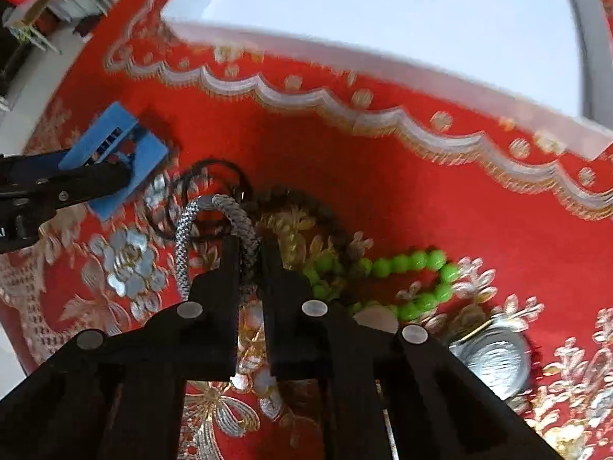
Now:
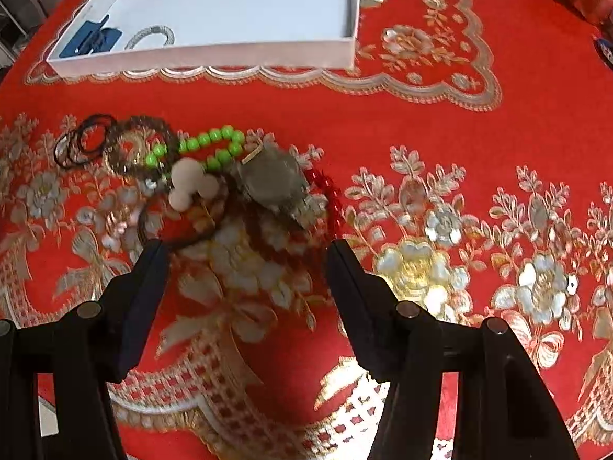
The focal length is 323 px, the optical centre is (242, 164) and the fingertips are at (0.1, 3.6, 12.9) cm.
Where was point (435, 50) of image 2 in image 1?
out of view
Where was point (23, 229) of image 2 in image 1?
[99, 301]
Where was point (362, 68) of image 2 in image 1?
[596, 174]
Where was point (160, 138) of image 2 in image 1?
[323, 237]
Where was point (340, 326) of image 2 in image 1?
out of view
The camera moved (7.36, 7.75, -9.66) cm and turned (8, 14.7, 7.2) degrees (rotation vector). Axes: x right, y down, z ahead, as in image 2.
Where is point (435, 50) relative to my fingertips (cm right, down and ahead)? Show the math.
Match in image 1: out of view, so can't triangulate
Estimated depth ≈ 23.5 cm
Right of the camera ≈ 17.0 cm
Down from the camera ≈ -10.0 cm
Offset = (right, down, depth) − fingertips = (17.0, -10.0, 23.5) − (0.1, 3.6, 12.9) = (16.9, -13.6, 10.6) cm
Between the fingers? no
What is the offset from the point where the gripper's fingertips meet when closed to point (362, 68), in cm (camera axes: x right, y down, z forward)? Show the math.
Match in image 1: (596, 174)
Lens distortion: large, but it mostly cancels out here
With the camera's turn undone = (596, 174) rotated by (-8, -14.7, -7.2) degrees = (454, 182)
Parallax in y = 182 − 68 = 114 px
Pixels from centre = 182 − 164 = 18 px
Depth = (focal length × move down − pixels from centre × move ahead) ÷ parallax = (323 × 7.75 − 18 × (-9.66)) ÷ 114 = (2503.25 − (-173.88)) ÷ 114 = 2677.13 ÷ 114 = 23.5 cm
Right of the camera ≈ 9.4 cm
Down from the camera ≈ -7.5 cm
Offset = (right, down, depth) − fingertips = (9.4, -7.5, 23.5) − (0.1, 3.6, 12.9) = (9.3, -11.1, 10.6) cm
Between the fingers? no
